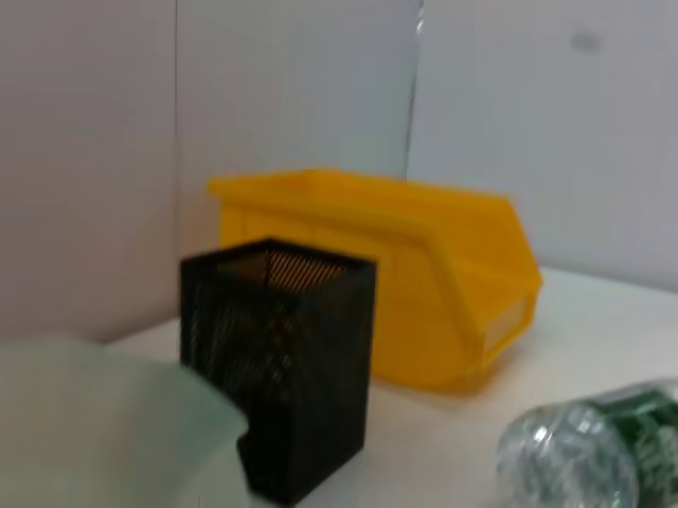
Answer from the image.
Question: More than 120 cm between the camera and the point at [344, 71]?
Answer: No.

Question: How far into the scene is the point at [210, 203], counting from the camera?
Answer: 54.2 cm.

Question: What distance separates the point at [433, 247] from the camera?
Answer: 38.4 cm.

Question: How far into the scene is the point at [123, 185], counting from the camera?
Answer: 46.3 cm.

